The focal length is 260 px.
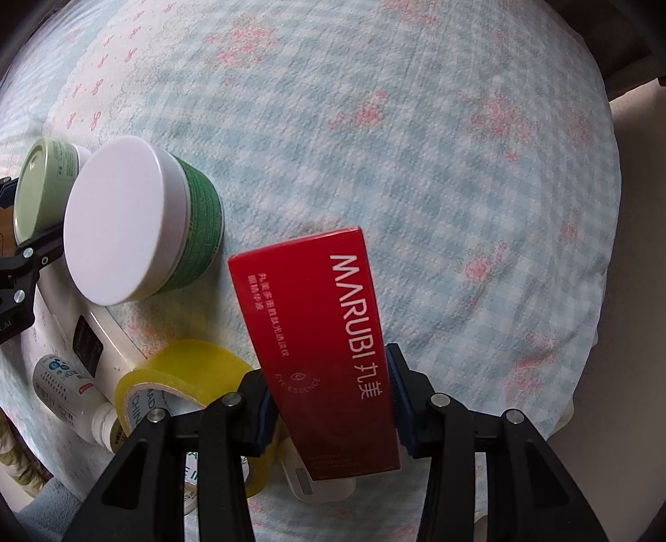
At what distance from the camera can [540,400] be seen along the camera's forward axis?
8.66 inches

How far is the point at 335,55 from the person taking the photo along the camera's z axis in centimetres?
15.1

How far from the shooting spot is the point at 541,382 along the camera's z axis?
219 mm

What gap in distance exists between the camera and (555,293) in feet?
0.68

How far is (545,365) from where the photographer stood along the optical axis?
221mm

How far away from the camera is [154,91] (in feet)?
0.43
